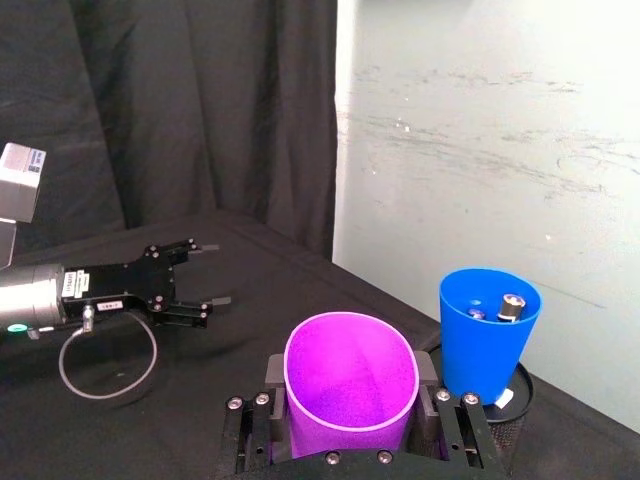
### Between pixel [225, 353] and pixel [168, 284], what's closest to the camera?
Pixel [168, 284].

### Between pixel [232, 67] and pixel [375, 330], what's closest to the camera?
Pixel [375, 330].

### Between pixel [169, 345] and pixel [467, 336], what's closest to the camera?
Pixel [467, 336].

